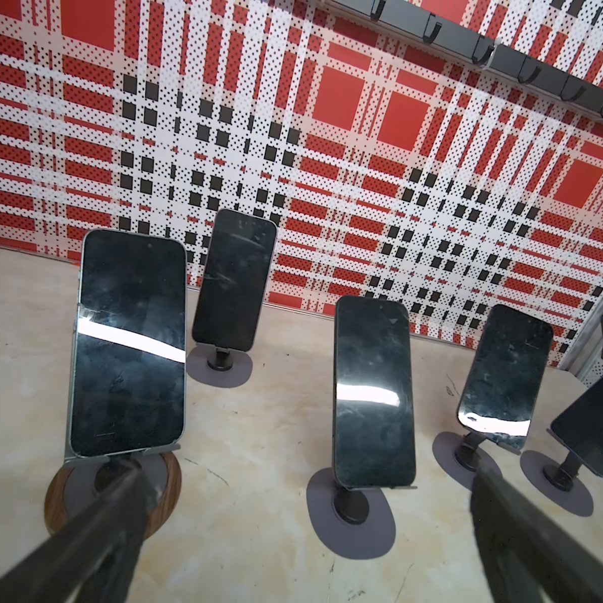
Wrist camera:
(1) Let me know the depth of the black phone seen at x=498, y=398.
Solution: 378 millimeters
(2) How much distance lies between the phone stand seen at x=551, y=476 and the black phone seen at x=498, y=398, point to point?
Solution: 145 millimeters
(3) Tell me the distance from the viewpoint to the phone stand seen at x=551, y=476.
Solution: 423 millimeters
